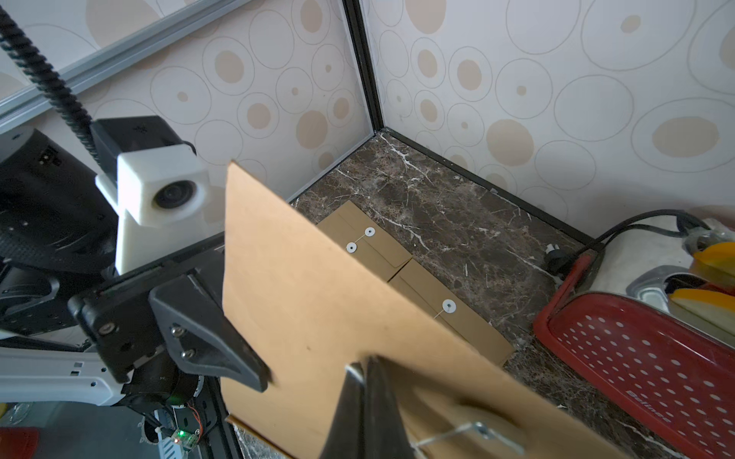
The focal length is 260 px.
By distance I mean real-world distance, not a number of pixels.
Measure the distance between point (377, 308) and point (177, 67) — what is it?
0.649 meters

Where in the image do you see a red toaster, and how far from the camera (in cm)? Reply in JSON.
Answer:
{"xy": [636, 358], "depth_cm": 29.1}

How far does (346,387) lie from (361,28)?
79.2 centimetres

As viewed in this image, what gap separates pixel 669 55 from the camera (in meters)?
0.307

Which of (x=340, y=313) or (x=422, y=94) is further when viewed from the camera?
(x=422, y=94)

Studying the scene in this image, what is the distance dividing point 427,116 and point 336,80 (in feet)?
0.901

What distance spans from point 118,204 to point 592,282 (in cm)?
46.2

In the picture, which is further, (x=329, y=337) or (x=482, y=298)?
(x=482, y=298)

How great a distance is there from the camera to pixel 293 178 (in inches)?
31.37

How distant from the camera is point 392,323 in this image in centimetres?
7.7

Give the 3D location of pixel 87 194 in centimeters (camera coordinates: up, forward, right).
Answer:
(2.1, 17.7, -19.2)

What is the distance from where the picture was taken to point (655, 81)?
0.330 metres

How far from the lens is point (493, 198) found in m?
0.603

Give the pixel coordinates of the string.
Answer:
(449, 435)

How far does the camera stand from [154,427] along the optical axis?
50.6 centimetres

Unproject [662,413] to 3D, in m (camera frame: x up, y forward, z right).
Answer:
(-0.211, 0.313, 0.361)

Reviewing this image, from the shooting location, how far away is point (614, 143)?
0.406 m

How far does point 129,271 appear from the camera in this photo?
0.157m

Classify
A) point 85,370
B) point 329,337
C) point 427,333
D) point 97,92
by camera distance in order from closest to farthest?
point 427,333
point 329,337
point 85,370
point 97,92
